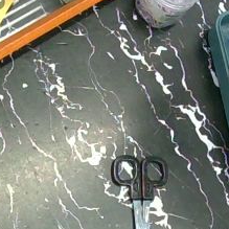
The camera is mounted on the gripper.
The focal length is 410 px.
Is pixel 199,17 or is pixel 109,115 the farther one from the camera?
pixel 199,17
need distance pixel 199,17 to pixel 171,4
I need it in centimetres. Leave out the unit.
7.9
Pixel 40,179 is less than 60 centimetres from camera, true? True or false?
true
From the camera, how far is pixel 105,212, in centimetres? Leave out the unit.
41.0
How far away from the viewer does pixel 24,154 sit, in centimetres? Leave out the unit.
40.3
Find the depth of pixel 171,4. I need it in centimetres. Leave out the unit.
44.9
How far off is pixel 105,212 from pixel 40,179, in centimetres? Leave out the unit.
7.4
